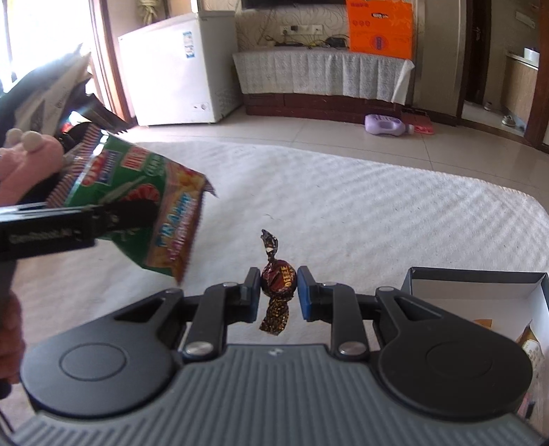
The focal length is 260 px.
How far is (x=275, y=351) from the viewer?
5.8 centimetres

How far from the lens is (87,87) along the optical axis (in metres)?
0.921

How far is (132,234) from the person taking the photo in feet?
0.561

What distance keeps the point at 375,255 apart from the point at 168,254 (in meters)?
0.203

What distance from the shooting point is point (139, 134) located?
1919 millimetres

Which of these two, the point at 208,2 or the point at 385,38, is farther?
the point at 208,2

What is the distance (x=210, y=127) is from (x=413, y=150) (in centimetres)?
142.5

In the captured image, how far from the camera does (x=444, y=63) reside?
4.577ft

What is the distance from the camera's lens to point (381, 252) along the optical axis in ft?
0.865

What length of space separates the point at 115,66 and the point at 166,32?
0.732 m

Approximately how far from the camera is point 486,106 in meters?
2.099

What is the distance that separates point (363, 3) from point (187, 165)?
1514 mm

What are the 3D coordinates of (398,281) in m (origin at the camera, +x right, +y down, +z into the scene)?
(0.122, 0.059, 0.234)

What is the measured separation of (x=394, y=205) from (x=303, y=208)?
0.123 m

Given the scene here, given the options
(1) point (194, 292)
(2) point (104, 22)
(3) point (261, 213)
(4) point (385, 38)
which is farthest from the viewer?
(2) point (104, 22)

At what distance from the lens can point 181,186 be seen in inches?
7.86

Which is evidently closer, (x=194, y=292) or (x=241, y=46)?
(x=194, y=292)

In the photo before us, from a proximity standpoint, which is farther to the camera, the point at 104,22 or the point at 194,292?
the point at 104,22

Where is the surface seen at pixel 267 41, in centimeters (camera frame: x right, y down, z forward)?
(-6.2, -151.8, 180.9)

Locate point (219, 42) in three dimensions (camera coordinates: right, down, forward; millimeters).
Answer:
(-412, -1313, 1548)

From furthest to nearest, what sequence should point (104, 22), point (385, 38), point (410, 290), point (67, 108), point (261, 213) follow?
point (104, 22) → point (385, 38) → point (67, 108) → point (261, 213) → point (410, 290)

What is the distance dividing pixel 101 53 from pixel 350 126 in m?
2.224

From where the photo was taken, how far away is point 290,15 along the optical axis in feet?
5.226
